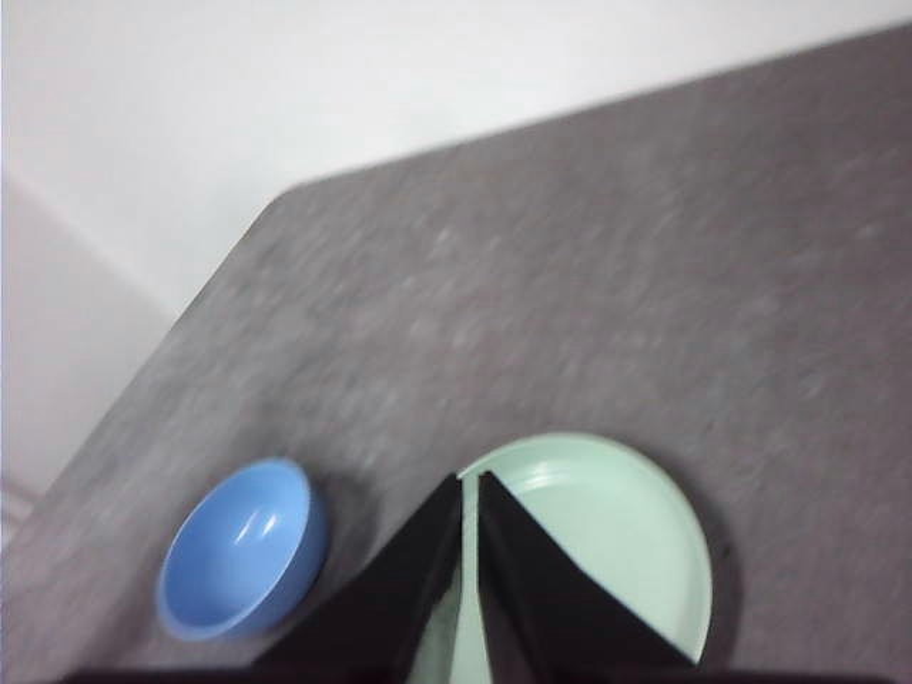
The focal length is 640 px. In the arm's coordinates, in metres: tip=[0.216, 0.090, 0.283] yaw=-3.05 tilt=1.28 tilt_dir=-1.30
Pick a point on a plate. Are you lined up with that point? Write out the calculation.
Plate: pixel (613, 533)
Spot straight below the gripper: below the image
Offset right in the image ~ -0.044 m
Offset up in the image ~ 0.145 m
Image right, in the arm's axes = (cos(yaw), sin(yaw)) = (cos(-3.05), sin(-3.05)) = (-0.996, -0.091)
Image up, in the arm's axes = (-sin(yaw), cos(yaw)) = (0.091, -0.996)
Move = offset right * image right + offset up * image up = -0.044 * (-0.996, -0.091) + 0.145 * (0.091, -0.996) = (0.057, -0.140) m
New position = tip + move = (0.216, 0.090) + (0.057, -0.140) = (0.273, -0.050) m
Length of the move = sqrt(0.057**2 + (-0.140)**2) = 0.151 m
Lined up (within 0.02 m)? 0.151 >= 0.02, so no
